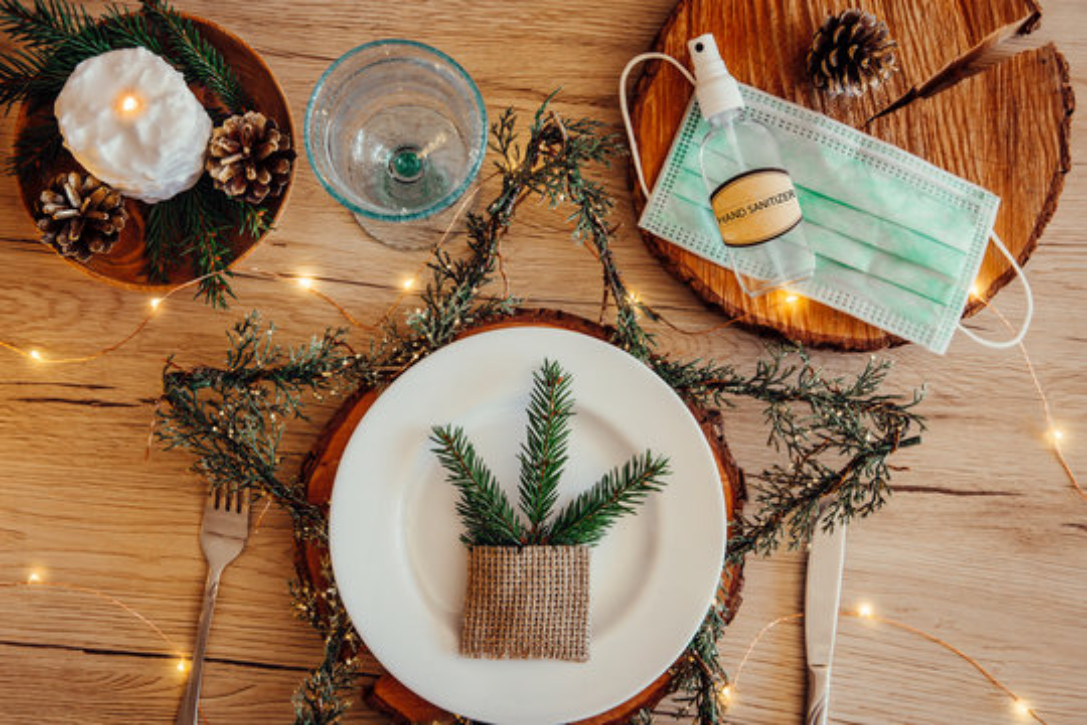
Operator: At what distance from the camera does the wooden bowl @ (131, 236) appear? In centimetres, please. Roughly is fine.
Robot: ~46 cm
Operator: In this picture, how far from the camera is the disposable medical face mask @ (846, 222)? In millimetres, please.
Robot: ~490 mm
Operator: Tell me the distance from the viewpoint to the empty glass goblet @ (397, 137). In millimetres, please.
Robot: ~483 mm
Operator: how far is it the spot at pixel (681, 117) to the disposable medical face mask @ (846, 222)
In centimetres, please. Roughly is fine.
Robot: ~10 cm
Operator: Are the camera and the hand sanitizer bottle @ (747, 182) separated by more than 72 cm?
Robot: no
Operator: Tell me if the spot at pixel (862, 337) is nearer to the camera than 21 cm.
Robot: no
